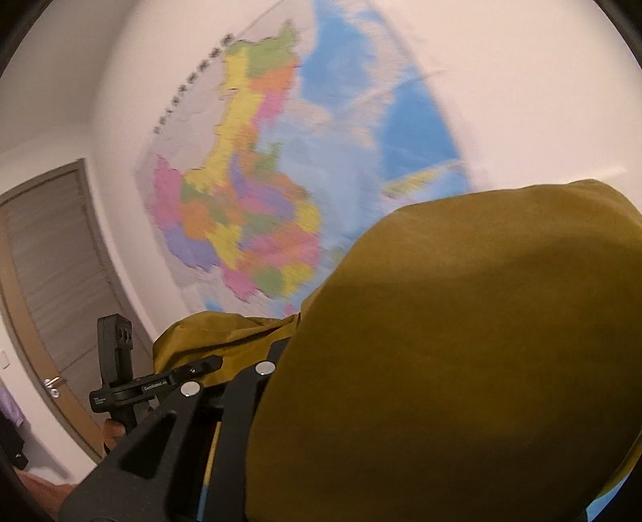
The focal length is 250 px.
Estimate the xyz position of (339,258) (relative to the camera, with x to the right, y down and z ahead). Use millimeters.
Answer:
(32, -7, 443)

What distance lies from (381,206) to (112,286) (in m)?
1.614

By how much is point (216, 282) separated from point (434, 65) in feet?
2.339

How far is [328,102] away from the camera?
337 millimetres

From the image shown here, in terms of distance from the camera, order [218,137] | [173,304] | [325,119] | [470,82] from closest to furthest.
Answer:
[470,82] → [325,119] → [218,137] → [173,304]

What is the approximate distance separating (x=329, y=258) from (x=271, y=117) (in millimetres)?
287

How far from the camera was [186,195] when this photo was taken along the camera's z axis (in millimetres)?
579

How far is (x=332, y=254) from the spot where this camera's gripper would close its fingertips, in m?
0.322

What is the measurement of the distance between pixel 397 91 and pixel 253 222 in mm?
375

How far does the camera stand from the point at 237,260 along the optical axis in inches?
22.75

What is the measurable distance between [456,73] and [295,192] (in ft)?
1.128

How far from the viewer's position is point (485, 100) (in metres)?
0.233

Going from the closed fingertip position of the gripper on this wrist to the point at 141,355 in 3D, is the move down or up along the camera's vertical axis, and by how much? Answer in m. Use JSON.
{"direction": "down", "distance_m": 0.550}

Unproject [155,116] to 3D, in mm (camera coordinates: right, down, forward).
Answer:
(-510, -449, 527)

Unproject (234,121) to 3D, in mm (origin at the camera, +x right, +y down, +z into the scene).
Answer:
(-181, -291, 426)

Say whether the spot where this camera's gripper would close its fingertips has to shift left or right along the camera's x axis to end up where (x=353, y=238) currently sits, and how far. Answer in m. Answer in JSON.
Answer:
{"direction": "right", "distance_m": 0.053}

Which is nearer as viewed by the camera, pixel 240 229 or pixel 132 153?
pixel 240 229

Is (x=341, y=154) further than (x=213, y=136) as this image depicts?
No

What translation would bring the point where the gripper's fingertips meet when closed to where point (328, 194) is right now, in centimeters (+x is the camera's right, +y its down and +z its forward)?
(1.0, -15.1, 27.5)

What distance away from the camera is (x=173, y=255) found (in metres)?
0.725

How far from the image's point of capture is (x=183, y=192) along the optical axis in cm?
58.1

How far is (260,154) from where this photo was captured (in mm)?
430

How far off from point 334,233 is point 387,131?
0.197 meters

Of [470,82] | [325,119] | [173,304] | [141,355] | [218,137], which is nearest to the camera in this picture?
[470,82]

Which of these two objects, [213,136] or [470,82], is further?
[213,136]

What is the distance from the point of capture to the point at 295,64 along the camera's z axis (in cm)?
32.5

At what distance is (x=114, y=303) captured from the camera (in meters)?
1.112
